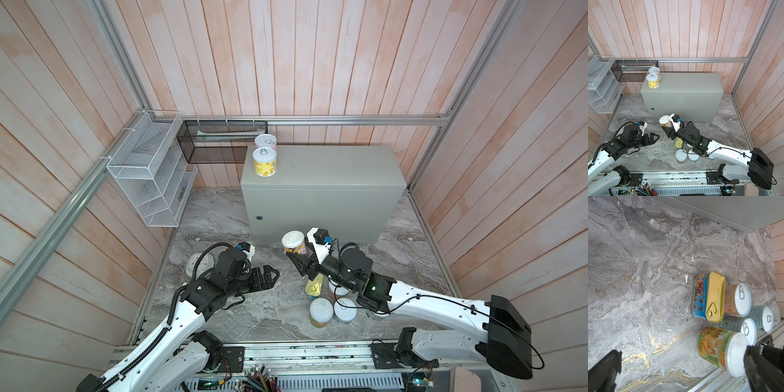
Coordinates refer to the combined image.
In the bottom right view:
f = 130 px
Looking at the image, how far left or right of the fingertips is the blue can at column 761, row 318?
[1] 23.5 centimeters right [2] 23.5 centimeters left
1
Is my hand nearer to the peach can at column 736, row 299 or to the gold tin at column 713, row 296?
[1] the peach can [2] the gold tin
2
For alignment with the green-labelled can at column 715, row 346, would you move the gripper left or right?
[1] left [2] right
2
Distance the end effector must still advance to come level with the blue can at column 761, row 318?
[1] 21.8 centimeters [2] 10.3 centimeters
1
